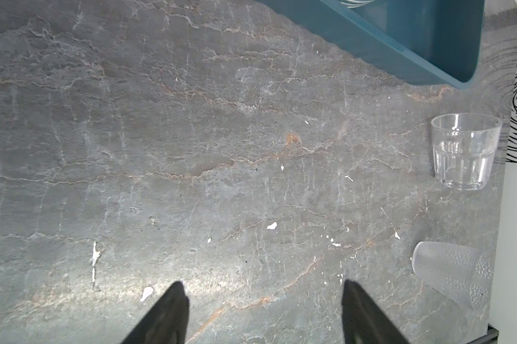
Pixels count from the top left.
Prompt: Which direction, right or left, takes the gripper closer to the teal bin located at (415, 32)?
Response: Right

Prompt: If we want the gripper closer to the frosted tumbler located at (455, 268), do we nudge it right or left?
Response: Right

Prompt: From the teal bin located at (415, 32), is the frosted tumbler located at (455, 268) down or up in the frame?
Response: Down

